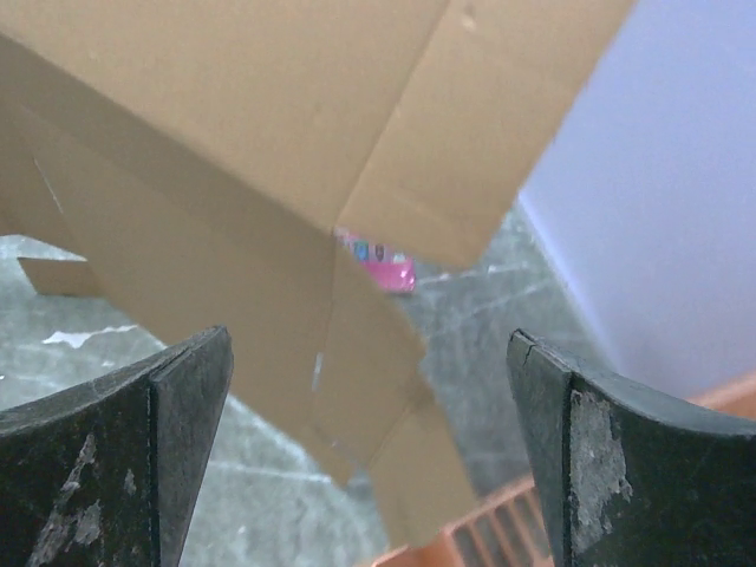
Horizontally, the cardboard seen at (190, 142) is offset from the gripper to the left.
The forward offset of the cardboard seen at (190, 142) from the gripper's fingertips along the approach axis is ten centimetres.
